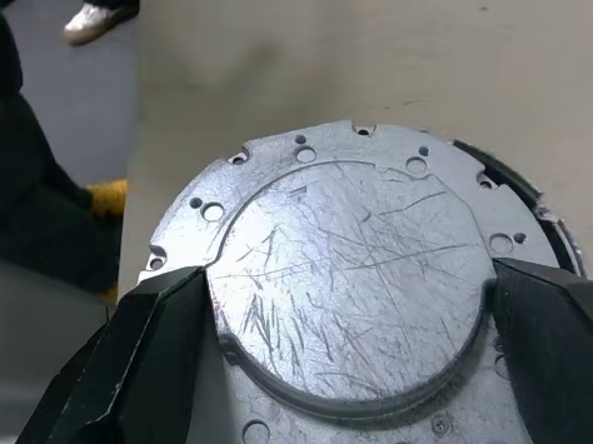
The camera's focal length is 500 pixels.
**Does the spot at x=529, y=433 appear deeper in the image than the spot at x=269, y=109?**
no

**Along the viewing direction, how far away is the lid @ x=345, y=300? Report lengths in inches. Number only.**
3.7

**what is distance of the spot at x=287, y=179 to the camera
Report lengths in inches. Number only.**
4.2

**How far apart are the spot at x=536, y=350 and the lid @ x=345, y=300 in real space, point to point? Report lengths in inches. Number only.**
1.3

